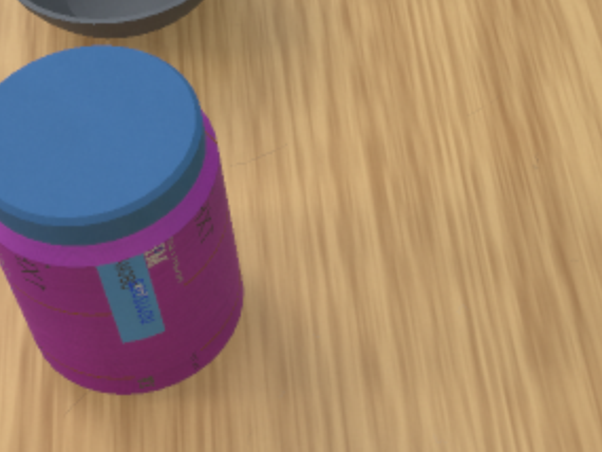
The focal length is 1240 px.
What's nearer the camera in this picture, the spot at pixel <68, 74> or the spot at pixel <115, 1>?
spot at pixel <68, 74>
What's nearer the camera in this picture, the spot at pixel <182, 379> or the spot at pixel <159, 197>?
spot at pixel <159, 197>
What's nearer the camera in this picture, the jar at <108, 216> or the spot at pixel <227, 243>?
jar at <108, 216>
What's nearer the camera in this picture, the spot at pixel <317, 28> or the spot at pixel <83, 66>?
spot at pixel <83, 66>
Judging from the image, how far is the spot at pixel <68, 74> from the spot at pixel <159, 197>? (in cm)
6
